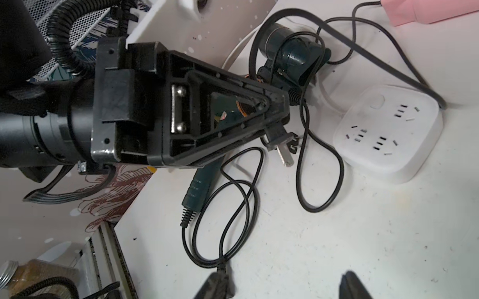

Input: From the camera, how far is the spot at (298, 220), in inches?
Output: 12.5
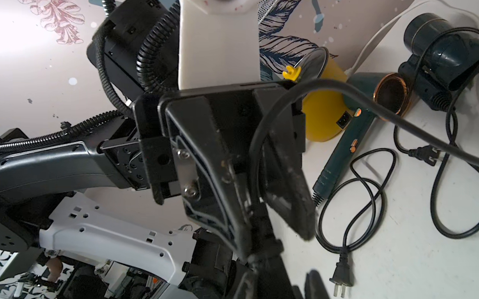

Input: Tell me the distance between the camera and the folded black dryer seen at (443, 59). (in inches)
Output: 13.2
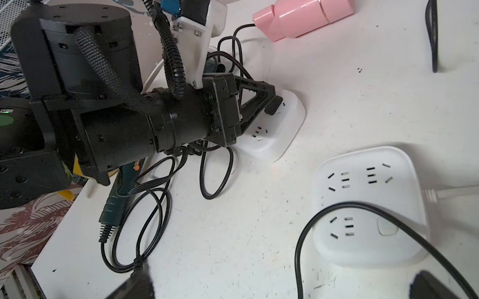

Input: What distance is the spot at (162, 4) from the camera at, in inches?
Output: 10.2
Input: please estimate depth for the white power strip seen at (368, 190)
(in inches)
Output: 8.9
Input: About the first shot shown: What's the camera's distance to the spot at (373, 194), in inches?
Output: 10.6
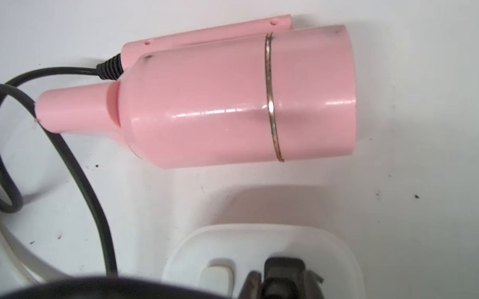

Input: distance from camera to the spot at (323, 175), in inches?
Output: 6.3
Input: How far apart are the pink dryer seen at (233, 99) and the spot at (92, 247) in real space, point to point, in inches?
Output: 5.4
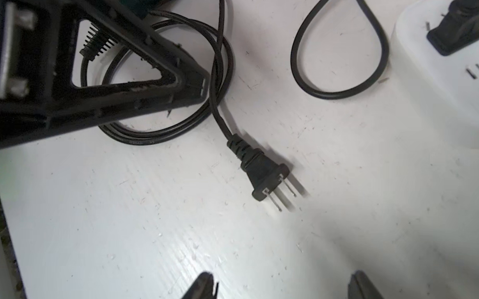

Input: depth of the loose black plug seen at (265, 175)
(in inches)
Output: 6.6
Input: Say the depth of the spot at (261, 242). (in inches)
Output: 6.7
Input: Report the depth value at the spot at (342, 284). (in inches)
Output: 5.8
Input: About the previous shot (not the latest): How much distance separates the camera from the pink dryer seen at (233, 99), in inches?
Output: 4.8
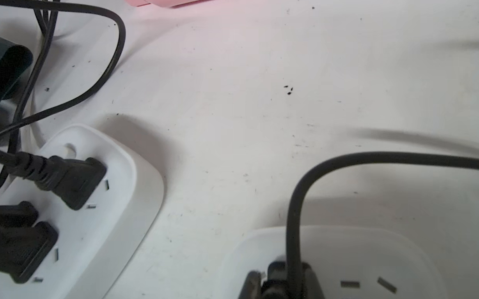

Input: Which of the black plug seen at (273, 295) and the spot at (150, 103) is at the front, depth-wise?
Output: black plug seen at (273, 295)
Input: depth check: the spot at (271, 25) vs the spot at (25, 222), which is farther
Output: spot at (271, 25)
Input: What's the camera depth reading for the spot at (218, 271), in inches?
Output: 6.1
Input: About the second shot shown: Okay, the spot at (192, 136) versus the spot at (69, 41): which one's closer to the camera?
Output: spot at (192, 136)
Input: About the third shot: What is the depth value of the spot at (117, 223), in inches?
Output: 19.3
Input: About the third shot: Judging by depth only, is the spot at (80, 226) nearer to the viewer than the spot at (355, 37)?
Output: No
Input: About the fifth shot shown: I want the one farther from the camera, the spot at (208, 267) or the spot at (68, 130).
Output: spot at (208, 267)
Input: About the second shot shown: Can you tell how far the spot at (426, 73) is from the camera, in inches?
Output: 14.9
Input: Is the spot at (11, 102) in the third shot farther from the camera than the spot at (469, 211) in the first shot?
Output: Yes
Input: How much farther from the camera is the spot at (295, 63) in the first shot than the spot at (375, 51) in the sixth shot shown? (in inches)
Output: 9.6
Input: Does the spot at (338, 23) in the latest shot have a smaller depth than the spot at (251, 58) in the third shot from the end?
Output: No
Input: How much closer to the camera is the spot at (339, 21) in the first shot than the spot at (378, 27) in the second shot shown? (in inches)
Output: 7.0
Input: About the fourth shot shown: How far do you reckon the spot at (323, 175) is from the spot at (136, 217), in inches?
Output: 4.9
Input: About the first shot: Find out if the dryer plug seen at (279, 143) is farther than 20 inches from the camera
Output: No
